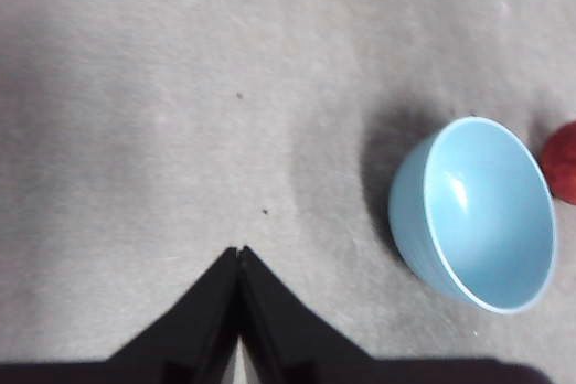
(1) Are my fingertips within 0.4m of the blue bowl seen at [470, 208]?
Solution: yes
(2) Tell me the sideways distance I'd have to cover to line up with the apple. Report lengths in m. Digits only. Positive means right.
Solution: 0.259
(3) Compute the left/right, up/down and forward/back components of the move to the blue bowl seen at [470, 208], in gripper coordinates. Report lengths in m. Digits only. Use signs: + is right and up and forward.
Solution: (0.166, -0.087, 0.222)
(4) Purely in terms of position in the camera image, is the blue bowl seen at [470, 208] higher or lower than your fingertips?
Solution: higher
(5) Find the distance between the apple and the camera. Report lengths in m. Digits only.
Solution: 0.404
